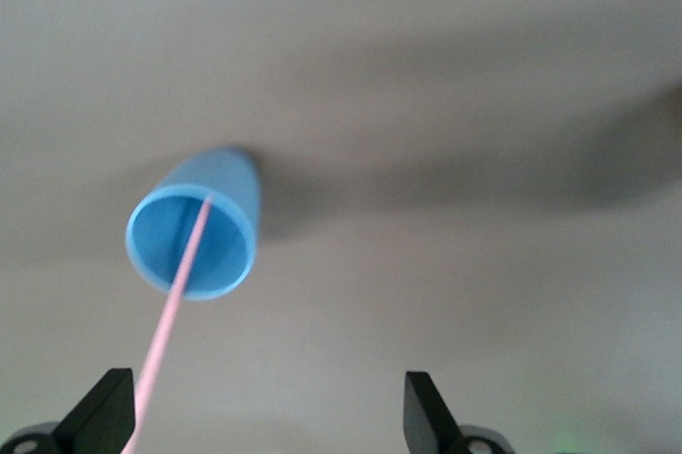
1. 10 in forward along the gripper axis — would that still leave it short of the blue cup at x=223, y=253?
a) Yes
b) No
b)
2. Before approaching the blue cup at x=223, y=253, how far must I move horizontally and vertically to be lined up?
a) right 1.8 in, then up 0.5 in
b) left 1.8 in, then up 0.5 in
b)
